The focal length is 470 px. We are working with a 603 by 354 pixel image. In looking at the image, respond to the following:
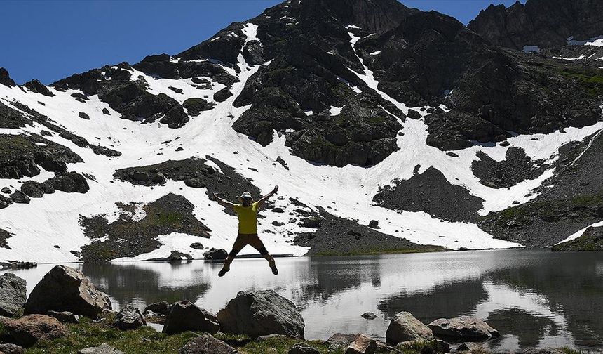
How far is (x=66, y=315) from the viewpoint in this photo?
21703mm

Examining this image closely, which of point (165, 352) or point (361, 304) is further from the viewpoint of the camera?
point (361, 304)

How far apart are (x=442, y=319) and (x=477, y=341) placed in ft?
9.48

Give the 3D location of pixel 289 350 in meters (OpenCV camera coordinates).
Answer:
(-0.43, 6.08, 16.55)

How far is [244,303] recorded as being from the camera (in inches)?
838

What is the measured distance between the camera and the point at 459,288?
42.8m

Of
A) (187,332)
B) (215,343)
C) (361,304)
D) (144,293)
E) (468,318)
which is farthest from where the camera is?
(144,293)

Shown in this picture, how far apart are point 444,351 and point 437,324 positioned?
5.35m

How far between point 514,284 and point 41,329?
40.0 m

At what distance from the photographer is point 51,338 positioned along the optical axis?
662 inches

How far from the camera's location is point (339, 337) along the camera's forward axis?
21.0 metres

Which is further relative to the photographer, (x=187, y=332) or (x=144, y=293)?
(x=144, y=293)

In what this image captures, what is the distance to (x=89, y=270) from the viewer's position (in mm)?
77625

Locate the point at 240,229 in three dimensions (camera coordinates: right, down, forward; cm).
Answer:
(-252, 214, 1931)

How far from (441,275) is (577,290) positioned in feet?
64.1

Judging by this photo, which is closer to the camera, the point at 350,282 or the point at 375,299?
the point at 375,299

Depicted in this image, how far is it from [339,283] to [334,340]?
3038 cm

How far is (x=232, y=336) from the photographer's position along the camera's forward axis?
20.4 metres

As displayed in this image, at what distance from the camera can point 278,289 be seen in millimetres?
45906

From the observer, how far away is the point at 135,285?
5178cm

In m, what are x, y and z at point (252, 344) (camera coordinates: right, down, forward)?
(-1.94, 6.56, 18.45)

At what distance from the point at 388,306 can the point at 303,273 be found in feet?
108

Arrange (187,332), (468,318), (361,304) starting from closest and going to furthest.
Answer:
(187,332) < (468,318) < (361,304)
